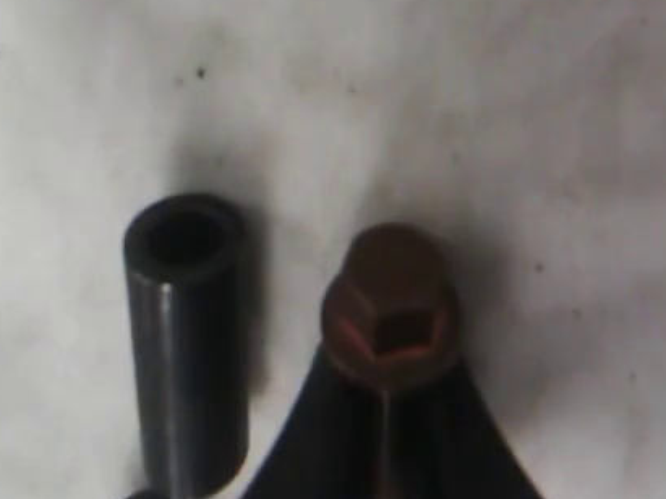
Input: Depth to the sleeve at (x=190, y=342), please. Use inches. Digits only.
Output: 3.8
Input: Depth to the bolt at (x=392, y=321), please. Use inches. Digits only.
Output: 3.4
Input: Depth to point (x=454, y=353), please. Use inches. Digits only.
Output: 3.5
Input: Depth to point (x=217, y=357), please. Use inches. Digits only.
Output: 3.9
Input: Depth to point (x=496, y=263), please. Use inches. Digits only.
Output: 3.9
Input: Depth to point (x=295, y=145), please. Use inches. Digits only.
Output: 3.8
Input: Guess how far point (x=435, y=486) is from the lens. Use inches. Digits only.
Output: 3.0
